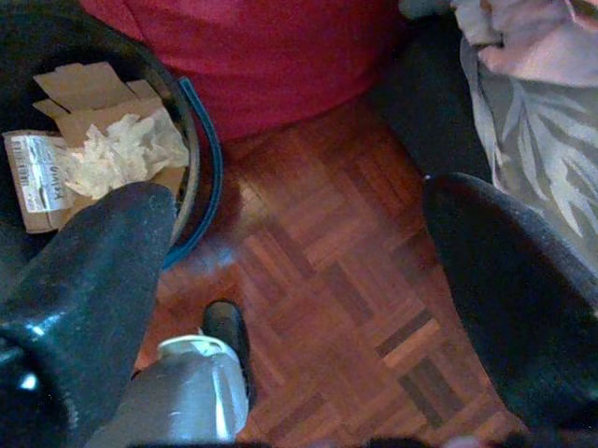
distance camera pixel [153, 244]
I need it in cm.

8.5

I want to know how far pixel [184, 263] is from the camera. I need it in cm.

64.3

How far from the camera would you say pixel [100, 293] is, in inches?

2.5

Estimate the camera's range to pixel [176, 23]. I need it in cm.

33.9

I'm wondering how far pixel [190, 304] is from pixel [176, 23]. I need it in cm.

45.2

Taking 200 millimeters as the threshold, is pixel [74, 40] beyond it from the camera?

Yes

